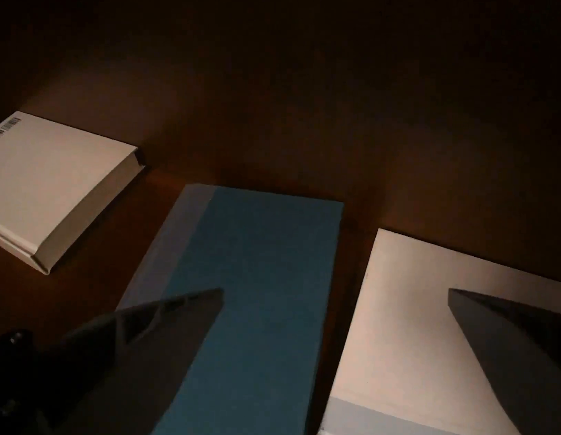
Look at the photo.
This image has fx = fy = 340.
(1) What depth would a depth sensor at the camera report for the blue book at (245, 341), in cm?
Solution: 24
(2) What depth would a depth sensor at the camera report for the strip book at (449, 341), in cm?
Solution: 24
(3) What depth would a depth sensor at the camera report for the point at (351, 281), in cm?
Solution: 30
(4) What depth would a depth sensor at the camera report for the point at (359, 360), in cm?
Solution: 24
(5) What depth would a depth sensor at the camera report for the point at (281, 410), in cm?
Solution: 21
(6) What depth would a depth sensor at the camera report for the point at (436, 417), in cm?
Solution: 21
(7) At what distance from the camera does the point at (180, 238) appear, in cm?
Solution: 30
